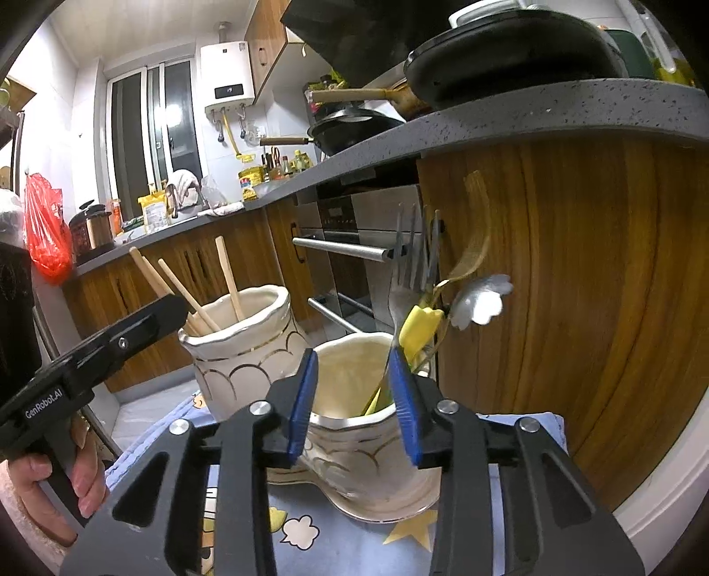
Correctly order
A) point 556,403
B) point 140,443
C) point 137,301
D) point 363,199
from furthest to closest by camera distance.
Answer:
point 137,301 → point 363,199 → point 556,403 → point 140,443

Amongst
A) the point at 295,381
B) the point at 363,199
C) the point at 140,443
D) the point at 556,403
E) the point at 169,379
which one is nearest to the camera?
the point at 295,381

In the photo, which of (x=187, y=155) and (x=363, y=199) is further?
(x=187, y=155)

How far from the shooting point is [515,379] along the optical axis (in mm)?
320

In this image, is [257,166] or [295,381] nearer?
[295,381]

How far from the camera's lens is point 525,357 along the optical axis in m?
0.296

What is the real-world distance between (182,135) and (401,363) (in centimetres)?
218.9

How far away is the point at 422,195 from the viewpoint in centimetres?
37.2

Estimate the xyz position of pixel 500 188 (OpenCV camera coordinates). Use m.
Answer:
(0.168, -0.115, 0.259)

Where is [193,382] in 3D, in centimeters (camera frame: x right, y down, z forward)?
(-85.2, 49.8, 124.1)

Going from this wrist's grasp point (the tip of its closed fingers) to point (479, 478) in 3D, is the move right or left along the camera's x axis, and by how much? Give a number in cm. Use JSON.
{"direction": "right", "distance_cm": 3.0}

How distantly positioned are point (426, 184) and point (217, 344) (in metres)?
0.341

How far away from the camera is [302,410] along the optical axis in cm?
8.4

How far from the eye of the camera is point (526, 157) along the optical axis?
0.703 ft

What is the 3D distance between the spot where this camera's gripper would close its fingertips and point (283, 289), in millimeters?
85

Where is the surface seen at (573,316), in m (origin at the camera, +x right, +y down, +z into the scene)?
(0.241, 0.029, 0.222)

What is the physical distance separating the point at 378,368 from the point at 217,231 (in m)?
1.252

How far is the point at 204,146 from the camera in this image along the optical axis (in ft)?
4.860

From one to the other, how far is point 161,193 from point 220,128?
59.8 centimetres

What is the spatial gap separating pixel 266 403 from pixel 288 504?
16.6 centimetres

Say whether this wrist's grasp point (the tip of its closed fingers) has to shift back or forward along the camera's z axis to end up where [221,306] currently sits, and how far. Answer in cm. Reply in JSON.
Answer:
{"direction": "forward", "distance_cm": 7.0}

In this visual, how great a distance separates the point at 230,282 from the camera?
0.666 feet

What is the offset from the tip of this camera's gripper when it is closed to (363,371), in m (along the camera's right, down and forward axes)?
(0.007, 0.016, 0.044)

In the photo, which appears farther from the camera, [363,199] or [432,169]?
[363,199]

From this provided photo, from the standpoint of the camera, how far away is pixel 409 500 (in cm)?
13.6

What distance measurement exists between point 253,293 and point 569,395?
0.372 metres

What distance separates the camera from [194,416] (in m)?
0.269
